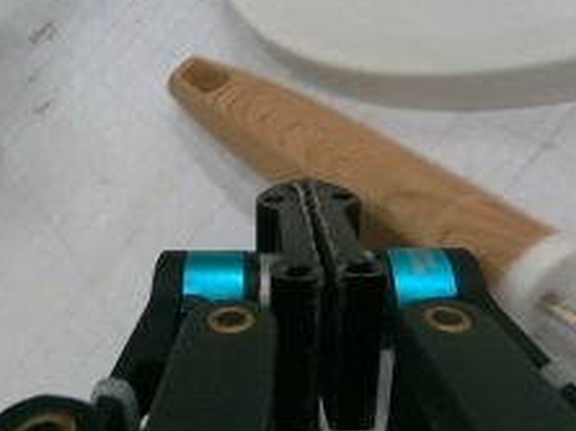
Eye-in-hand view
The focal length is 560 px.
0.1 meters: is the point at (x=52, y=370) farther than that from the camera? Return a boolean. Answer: true
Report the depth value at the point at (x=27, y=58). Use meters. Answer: The camera is 0.256 meters from the point at (x=27, y=58).
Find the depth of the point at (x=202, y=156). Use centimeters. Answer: Depth: 16.3 centimeters.
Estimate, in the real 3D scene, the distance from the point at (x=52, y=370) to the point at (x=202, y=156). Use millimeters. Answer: Close to 74 millimeters.
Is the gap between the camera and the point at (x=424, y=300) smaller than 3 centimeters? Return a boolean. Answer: false
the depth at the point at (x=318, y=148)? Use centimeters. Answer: The depth is 11.4 centimeters.
